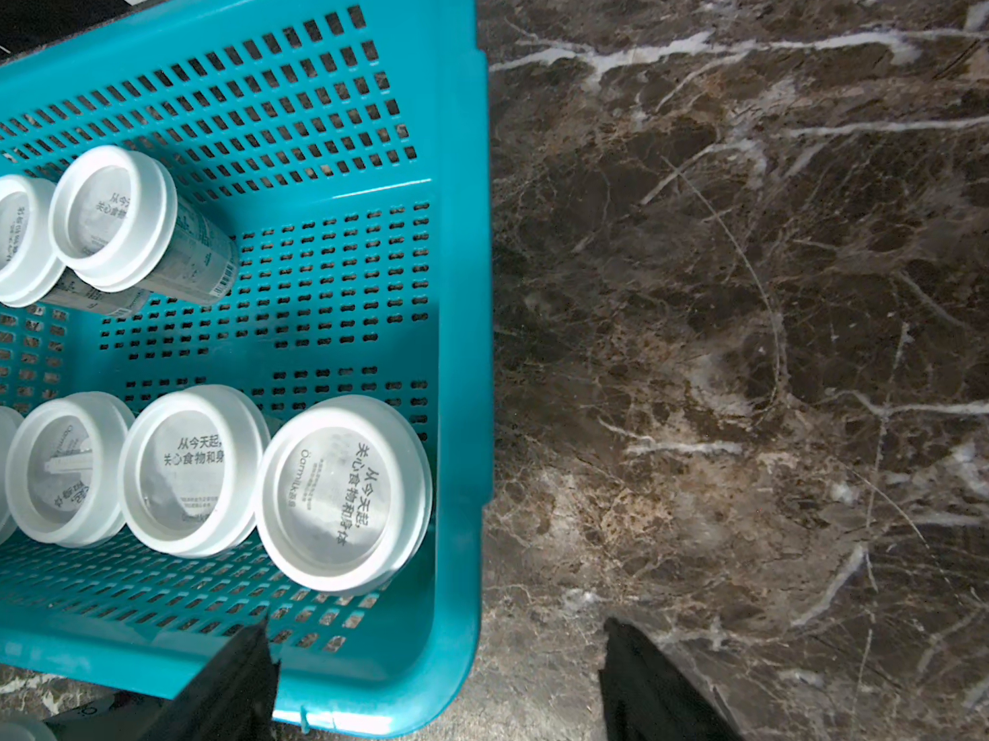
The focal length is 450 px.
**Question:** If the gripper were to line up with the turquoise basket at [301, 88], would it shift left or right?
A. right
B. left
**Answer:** B.

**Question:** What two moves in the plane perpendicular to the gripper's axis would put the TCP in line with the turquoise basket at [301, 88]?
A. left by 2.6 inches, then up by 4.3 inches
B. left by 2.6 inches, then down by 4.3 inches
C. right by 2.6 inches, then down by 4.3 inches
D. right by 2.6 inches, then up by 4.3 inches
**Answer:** A.

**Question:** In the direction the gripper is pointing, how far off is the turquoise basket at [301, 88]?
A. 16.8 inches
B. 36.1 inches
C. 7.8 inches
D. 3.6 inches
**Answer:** C.

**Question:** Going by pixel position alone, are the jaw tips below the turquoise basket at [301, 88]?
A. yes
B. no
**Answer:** A.

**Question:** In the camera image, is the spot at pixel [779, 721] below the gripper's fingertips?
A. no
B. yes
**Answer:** B.

